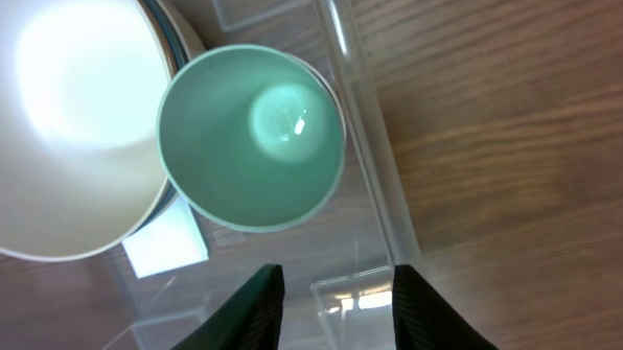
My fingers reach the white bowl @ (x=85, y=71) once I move 17.1 centimeters to the left, 3.1 centimeters up and 16.3 centimeters forward.
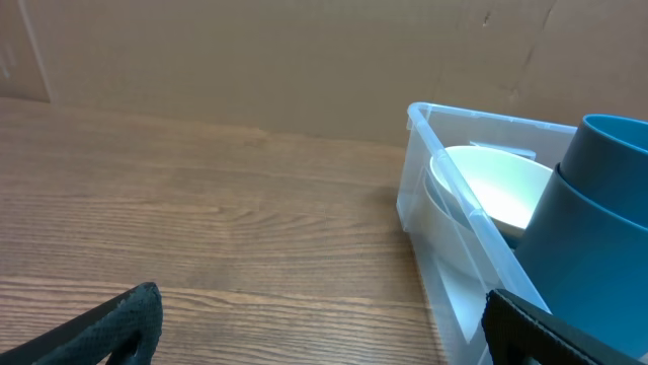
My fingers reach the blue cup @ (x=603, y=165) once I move 13.0 centimeters to the right, 1.3 centimeters up and 6.9 centimeters forward.
